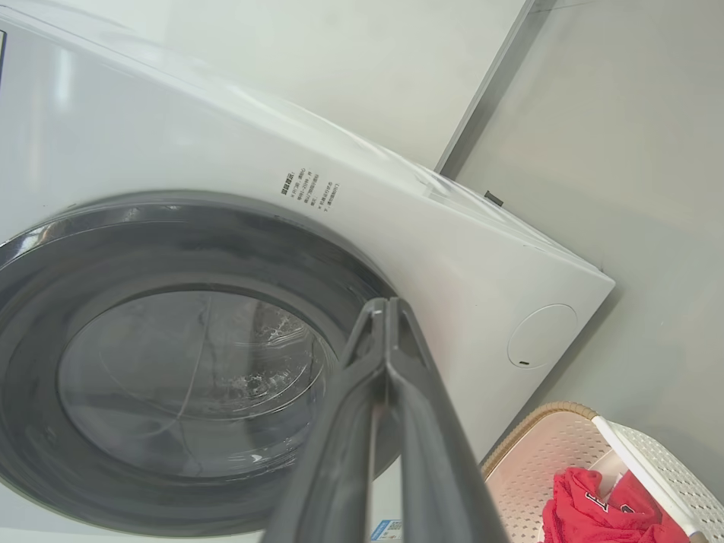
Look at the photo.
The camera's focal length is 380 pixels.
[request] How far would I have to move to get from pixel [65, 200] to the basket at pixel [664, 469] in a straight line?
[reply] ~579 mm.
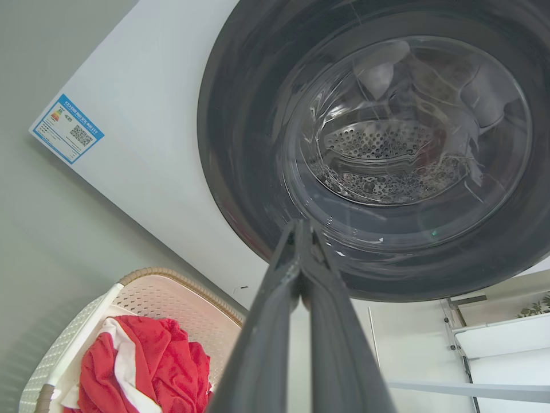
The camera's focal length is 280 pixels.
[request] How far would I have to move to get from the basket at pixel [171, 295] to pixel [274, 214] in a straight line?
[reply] ~205 mm.
